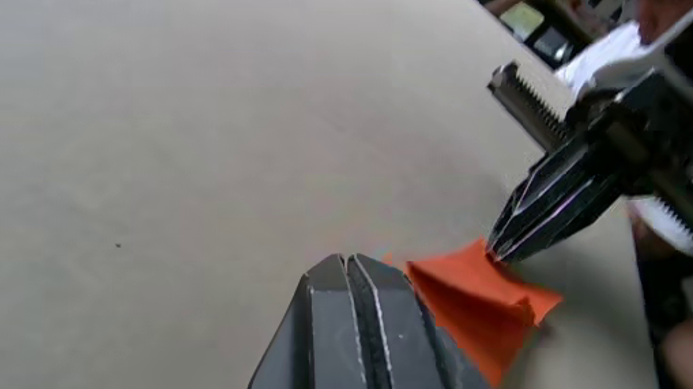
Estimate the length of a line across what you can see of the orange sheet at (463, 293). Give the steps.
Real size ≈ 4.4 cm
Edge pixels: (418, 260), (525, 340)
Size in pixels = √((525 − 418)² + (340 − 260)²) = 134 px
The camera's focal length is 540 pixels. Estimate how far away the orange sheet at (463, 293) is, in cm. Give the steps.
Distance = focal length × real size / size in pixels = 540 × 4.4 / 134 = 17.7 cm
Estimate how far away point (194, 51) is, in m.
0.188
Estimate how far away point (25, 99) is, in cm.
13.3
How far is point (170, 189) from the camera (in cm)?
13.9
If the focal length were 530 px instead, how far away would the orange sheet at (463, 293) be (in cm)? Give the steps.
Distance = focal length × real size / size in pixels = 530 × 4.4 / 134 = 17.4 cm
